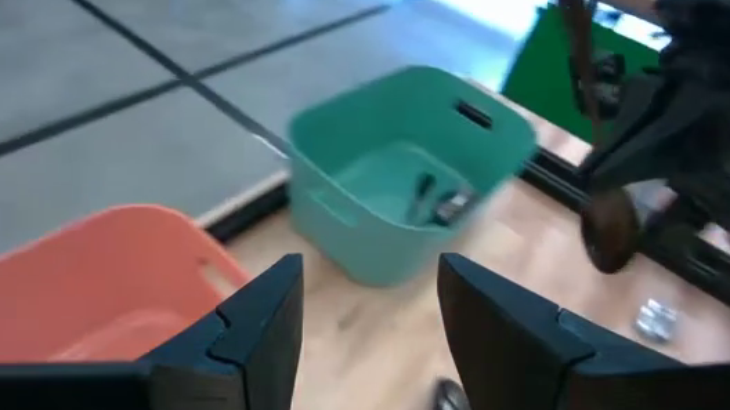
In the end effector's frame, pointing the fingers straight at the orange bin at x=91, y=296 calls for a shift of 19.6 centimeters left and 13.6 centimeters down.
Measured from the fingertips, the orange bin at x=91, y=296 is 31.2 centimeters away.
